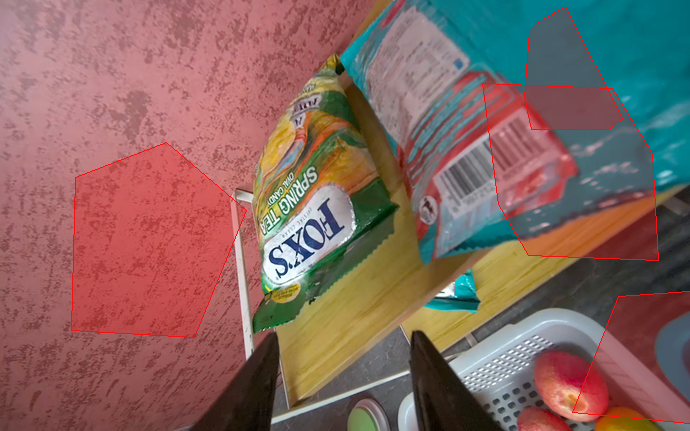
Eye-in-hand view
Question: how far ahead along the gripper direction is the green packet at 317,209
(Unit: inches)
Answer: 2.9

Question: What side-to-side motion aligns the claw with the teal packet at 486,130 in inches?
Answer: right by 2.0

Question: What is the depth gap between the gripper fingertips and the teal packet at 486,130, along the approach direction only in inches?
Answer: 1.0

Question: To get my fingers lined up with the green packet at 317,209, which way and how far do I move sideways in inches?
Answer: left by 0.5

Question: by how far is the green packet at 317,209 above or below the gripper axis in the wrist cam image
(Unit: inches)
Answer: up by 0.7

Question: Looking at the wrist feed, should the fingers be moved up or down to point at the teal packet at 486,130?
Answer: up

